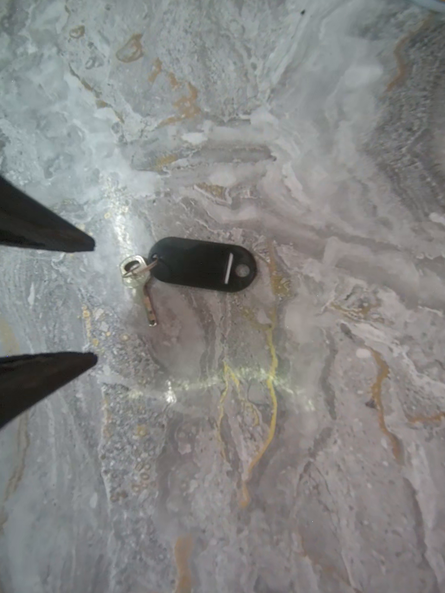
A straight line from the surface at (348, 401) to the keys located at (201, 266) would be 8.5 cm long.
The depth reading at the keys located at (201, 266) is 12.2 cm.
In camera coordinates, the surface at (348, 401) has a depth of 10.8 cm.
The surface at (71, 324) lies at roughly 13.5 cm from the camera.
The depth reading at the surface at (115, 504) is 12.5 cm.
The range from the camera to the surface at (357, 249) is 11.1 cm.
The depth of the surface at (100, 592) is 12.4 cm.
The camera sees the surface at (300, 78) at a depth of 12.1 cm.
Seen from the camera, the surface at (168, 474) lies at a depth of 12.1 cm.
